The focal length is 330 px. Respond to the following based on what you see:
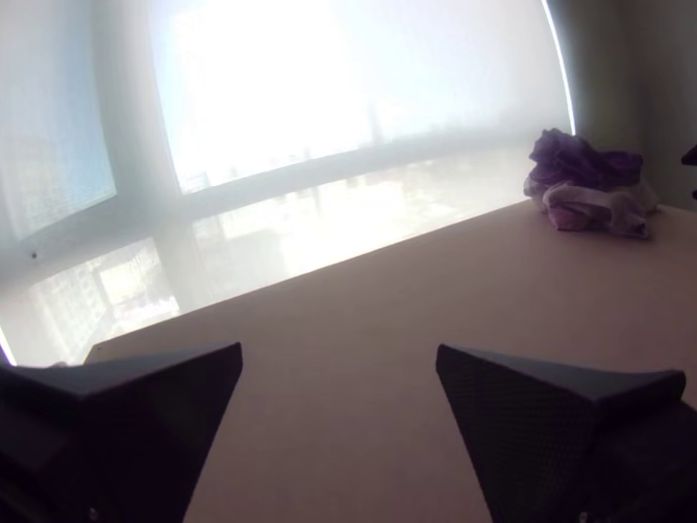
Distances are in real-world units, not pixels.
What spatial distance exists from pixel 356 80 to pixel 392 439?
73.1 centimetres

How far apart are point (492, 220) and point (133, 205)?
0.729 meters

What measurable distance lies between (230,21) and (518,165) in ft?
2.937

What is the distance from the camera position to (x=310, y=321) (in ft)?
1.271

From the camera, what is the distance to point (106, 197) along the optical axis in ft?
1.806

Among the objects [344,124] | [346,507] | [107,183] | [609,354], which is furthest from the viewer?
[344,124]

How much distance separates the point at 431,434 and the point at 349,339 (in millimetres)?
148

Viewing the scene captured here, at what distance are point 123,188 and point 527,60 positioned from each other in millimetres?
1219

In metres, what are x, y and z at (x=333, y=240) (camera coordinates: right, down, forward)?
(-0.034, -0.048, 0.762)

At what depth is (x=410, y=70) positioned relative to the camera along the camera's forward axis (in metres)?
0.736

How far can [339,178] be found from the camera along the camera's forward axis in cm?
73.9

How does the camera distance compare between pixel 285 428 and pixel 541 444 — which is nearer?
pixel 541 444

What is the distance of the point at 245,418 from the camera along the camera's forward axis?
0.247m

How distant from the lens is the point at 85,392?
0.040 m

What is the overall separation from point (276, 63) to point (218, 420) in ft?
2.383

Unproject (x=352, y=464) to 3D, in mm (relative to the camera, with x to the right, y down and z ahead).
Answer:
(4, 134, 192)

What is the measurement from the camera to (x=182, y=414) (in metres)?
0.068

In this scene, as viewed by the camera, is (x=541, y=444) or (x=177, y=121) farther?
(x=177, y=121)

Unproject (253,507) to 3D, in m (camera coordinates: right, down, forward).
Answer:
(-0.060, 0.157, 0.165)

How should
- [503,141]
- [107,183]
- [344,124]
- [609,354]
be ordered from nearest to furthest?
[609,354] < [107,183] < [344,124] < [503,141]

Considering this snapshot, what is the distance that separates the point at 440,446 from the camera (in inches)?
7.56

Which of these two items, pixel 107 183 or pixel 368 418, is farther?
pixel 107 183

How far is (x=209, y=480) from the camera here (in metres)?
0.186
